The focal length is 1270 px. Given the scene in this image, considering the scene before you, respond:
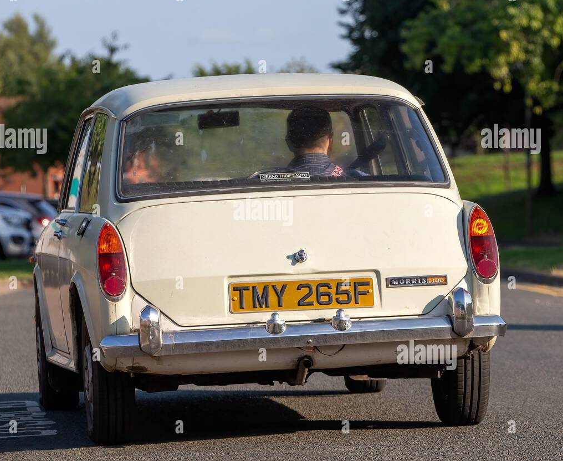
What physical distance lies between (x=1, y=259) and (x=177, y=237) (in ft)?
72.1

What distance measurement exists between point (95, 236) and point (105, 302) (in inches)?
14.7

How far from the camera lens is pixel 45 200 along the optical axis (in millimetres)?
29413

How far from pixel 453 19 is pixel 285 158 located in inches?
953

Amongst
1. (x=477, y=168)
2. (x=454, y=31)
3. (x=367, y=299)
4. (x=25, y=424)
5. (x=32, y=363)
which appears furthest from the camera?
(x=477, y=168)

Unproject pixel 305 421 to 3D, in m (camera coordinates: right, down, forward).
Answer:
(0.14, 1.10, 7.31)

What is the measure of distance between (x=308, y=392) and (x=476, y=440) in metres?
2.27

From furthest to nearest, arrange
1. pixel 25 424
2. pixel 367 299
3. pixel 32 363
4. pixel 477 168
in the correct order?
pixel 477 168 > pixel 32 363 > pixel 25 424 > pixel 367 299

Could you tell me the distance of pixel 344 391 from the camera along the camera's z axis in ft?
28.1

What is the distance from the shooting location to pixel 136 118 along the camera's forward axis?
6.63 metres

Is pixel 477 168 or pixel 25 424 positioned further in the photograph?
pixel 477 168

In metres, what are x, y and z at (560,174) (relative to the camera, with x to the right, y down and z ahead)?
(14.71, -2.97, 67.30)

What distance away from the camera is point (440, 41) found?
97.0ft

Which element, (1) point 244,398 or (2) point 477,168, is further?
(2) point 477,168

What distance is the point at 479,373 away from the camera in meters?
6.68

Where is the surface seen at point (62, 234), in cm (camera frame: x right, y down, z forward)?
(-125, 2, 725)

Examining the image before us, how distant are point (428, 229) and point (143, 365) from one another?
158cm

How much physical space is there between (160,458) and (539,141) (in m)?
37.4

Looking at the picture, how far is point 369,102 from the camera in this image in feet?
22.5

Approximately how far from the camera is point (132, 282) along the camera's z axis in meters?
6.06

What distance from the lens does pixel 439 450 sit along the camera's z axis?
245 inches

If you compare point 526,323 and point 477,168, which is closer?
point 526,323

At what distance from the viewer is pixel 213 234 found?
244 inches
